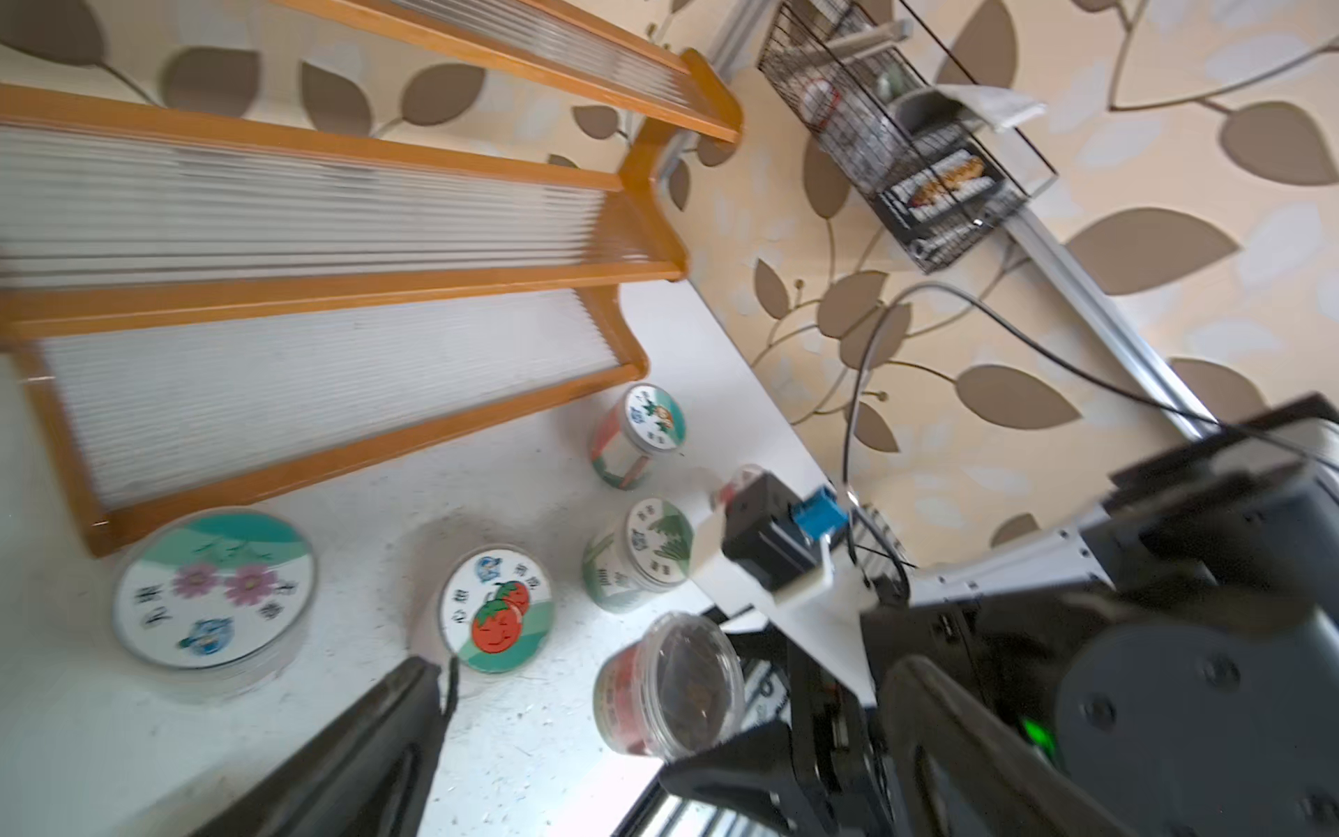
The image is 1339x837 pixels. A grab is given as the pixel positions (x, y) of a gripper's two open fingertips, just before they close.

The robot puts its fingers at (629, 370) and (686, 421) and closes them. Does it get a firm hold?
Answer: No

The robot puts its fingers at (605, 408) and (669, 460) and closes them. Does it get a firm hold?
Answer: Yes

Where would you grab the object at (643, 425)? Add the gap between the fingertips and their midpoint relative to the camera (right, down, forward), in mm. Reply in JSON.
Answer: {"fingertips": [[612, 400], [668, 464]], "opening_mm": 90, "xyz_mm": [-31, 15, 516]}

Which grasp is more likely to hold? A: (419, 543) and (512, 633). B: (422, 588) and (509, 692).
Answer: B

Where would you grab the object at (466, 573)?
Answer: [[428, 585], [524, 674]]

